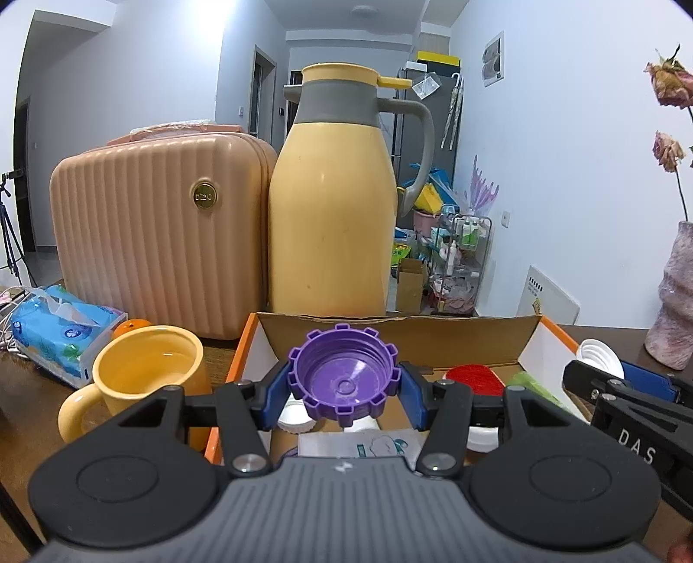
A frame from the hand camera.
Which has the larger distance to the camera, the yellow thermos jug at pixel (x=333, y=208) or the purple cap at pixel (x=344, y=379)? the yellow thermos jug
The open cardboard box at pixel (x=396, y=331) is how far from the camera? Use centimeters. 32.6 cm
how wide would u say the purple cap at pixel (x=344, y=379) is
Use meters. 0.051 m
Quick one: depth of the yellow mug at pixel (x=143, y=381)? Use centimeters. 24.3 cm
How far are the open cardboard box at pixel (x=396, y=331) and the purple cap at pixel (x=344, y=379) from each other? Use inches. 7.2 in
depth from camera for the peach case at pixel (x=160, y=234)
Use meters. 0.302 m
